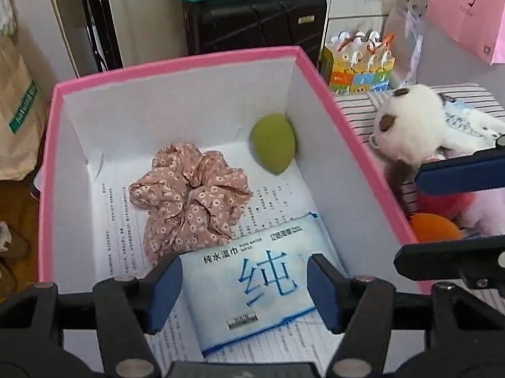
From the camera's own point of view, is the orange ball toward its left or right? right
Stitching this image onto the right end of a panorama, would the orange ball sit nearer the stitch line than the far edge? no
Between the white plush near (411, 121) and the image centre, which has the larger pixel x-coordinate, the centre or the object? the object
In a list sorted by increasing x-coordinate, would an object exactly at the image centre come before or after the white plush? before
